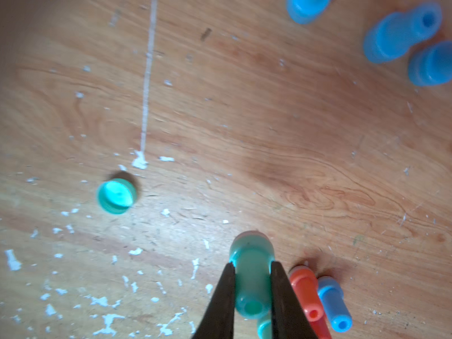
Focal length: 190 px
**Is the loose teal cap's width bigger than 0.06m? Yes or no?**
no

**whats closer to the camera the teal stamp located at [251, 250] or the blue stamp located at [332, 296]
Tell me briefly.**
The teal stamp, by the look of it.

